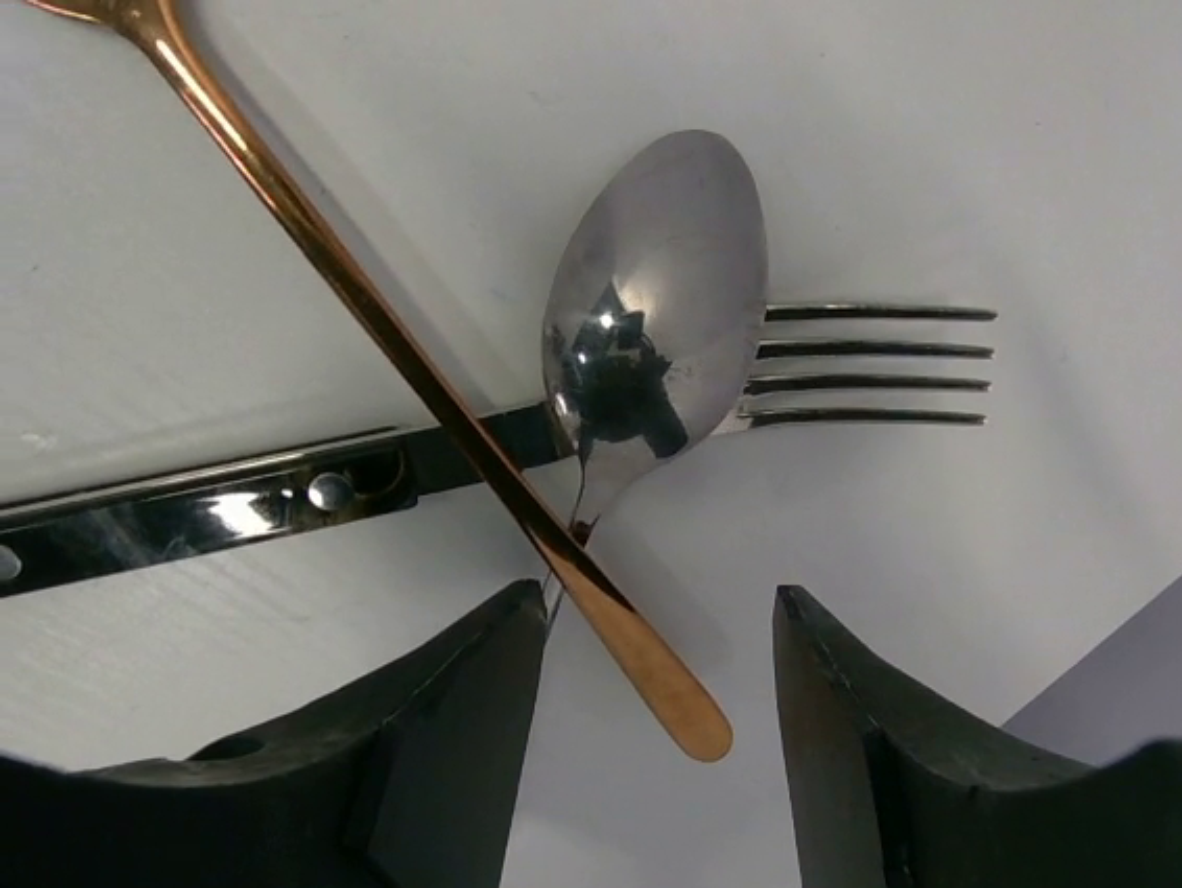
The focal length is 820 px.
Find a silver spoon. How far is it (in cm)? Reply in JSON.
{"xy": [656, 301], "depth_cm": 12.5}
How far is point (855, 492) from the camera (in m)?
0.174
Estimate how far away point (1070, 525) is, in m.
0.203
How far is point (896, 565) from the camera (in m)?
0.189
